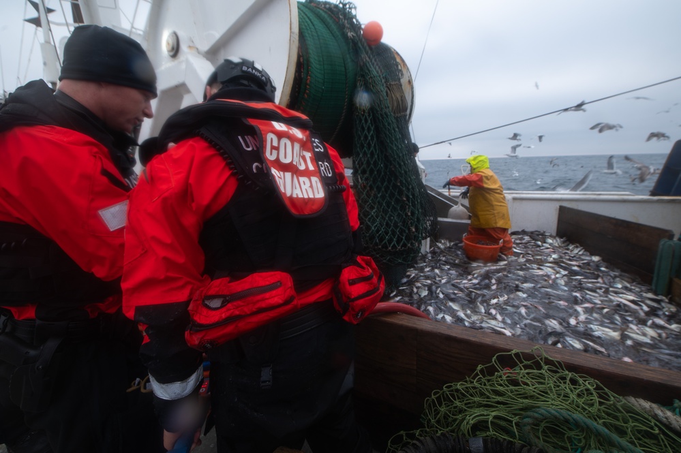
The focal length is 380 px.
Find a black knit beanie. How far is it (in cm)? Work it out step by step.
Position in the image: (107, 58)
Endpoints: (64, 45), (155, 73)
Size in pixels = √((155 - 64)² + (73 - 45)²) = 95 px
True size ≈ 26.6 cm
Depth = focal length · true size / size in pixels = 380 · 26.6 / 95 = 106.4 cm
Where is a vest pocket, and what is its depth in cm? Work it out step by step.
Position in the image: (238, 307)
Endpoints: (185, 332), (292, 284)
Size in pixels = √((292 - 185)² + (332 - 284)²) = 117 px
True size ≈ 27.8 cm
Depth = focal length · true size / size in pixels = 380 · 27.8 / 117 = 90.3 cm
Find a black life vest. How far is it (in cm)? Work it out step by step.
Position in the image: (262, 202)
Endpoints: (204, 103), (318, 281)
Size in pixels = √((318 - 204)² + (281 - 103)²) = 211 px
True size ≈ 53.1 cm
Depth = focal length · true size / size in pixels = 380 · 53.1 / 211 = 95.6 cm
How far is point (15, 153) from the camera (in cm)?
90.1
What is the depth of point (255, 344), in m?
0.944
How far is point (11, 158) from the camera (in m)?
0.903
